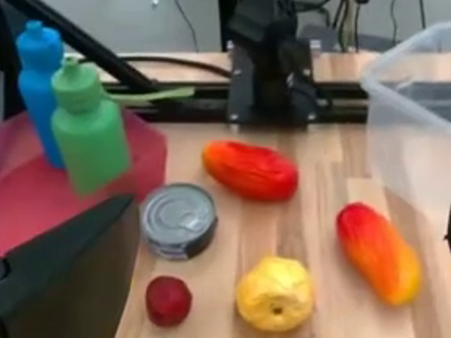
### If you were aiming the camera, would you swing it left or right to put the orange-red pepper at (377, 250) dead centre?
right

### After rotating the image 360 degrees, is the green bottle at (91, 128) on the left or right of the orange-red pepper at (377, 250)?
left

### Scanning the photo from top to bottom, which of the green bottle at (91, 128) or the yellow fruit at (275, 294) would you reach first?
the green bottle

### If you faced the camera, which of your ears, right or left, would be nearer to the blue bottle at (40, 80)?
right

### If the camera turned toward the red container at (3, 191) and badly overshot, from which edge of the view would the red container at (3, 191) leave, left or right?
right

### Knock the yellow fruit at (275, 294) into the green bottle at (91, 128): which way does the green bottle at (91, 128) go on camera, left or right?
left

